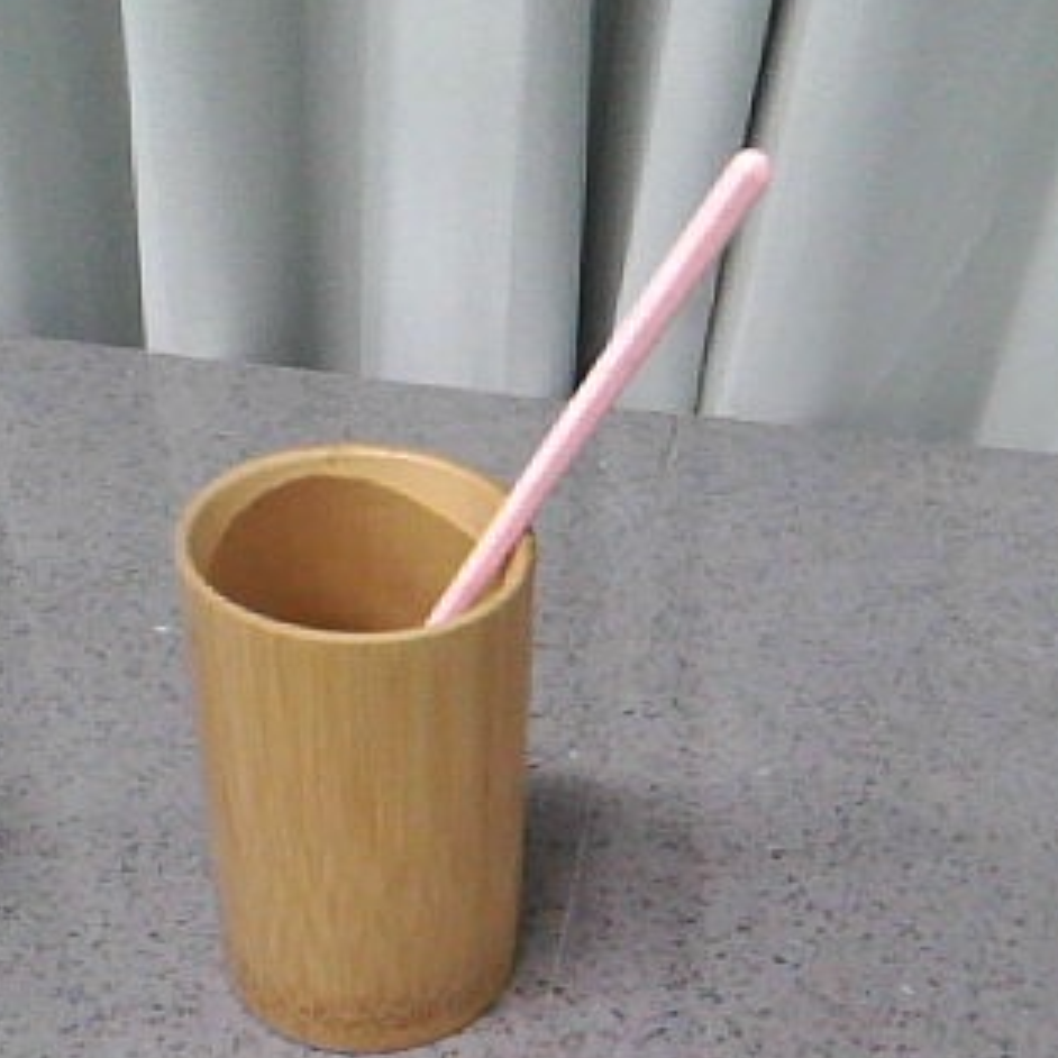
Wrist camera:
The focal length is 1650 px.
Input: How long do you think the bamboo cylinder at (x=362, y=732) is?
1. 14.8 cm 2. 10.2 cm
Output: 1
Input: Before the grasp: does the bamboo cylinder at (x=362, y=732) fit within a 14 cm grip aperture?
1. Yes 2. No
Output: 1
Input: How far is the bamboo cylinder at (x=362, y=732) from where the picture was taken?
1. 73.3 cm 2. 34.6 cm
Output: 2
